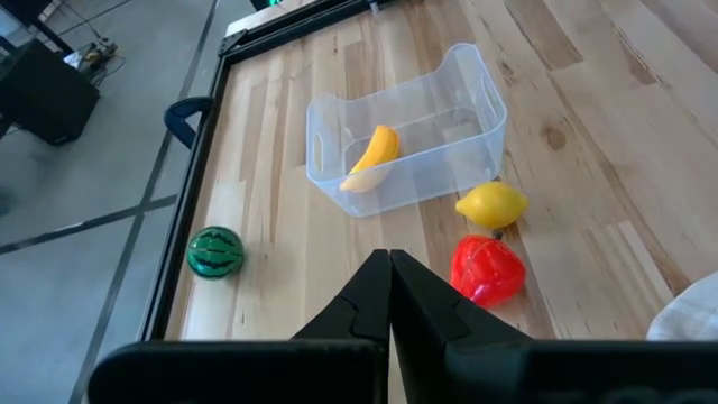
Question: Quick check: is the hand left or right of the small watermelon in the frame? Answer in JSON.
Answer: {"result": "right"}

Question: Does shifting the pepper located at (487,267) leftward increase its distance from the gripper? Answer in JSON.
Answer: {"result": false}

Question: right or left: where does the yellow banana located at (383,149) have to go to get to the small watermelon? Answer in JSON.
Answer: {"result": "left"}

